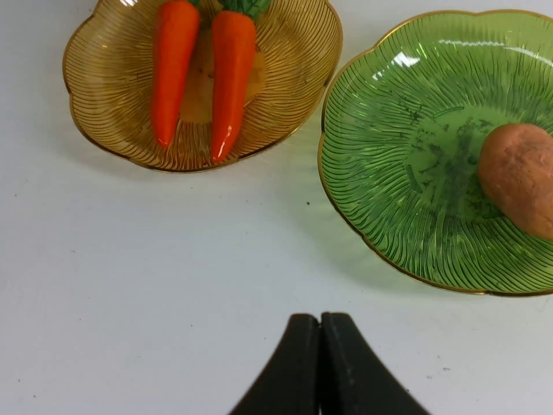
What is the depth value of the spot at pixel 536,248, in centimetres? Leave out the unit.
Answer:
38.5
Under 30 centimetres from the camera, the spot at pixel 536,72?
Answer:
No
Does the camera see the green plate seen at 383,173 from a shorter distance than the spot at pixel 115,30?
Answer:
Yes
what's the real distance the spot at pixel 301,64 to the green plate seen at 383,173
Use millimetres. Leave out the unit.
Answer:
138
